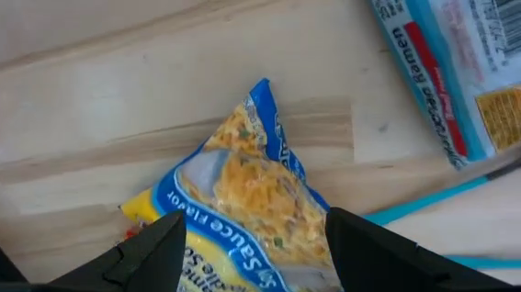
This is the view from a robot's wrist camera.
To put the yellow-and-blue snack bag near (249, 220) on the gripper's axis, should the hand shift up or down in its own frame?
Down

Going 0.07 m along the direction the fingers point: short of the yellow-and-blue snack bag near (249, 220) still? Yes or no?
No

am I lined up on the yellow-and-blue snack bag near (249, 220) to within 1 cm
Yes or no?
No

